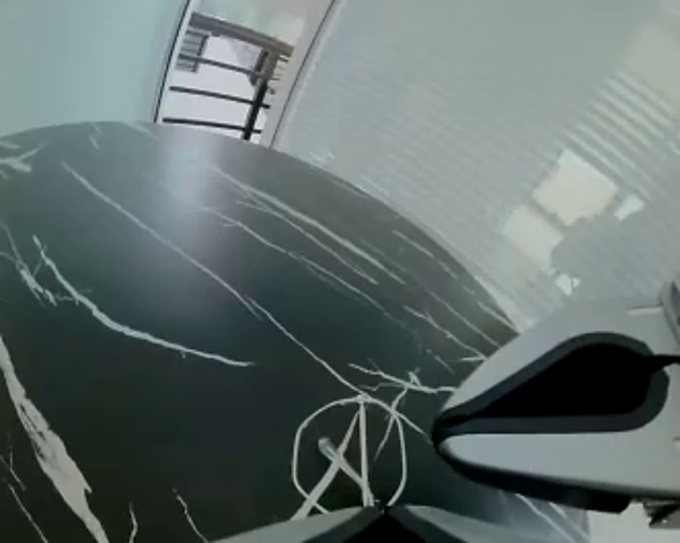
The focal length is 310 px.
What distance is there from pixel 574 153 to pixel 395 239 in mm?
336

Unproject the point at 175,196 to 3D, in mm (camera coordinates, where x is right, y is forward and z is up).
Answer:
(-170, 320, 83)

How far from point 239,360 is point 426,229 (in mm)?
469

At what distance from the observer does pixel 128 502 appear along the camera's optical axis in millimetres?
98

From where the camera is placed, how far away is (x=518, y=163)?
49.4cm

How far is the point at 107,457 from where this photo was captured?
11.1cm

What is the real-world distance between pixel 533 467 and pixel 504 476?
11 millimetres

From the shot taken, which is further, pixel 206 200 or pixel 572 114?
pixel 572 114

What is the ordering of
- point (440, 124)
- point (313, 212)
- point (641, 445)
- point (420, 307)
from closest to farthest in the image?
point (641, 445) → point (420, 307) → point (313, 212) → point (440, 124)

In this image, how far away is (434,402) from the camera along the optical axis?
221mm

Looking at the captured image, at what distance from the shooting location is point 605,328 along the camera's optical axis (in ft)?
0.331

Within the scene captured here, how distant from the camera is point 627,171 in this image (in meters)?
0.383

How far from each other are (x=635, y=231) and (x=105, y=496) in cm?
65.7

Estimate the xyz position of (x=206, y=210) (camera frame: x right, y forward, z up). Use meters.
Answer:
(-0.135, 0.320, 0.065)

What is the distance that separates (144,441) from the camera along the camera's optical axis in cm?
12.4

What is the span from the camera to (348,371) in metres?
0.214

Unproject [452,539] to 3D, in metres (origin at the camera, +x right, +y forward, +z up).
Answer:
(0.030, 0.060, -0.072)

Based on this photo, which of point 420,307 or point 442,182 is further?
point 442,182

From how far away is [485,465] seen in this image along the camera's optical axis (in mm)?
85

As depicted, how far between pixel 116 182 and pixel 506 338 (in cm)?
49.2

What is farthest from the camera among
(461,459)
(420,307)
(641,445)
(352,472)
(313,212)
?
(313,212)

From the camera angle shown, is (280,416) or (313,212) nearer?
(280,416)

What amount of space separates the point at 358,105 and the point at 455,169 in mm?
269
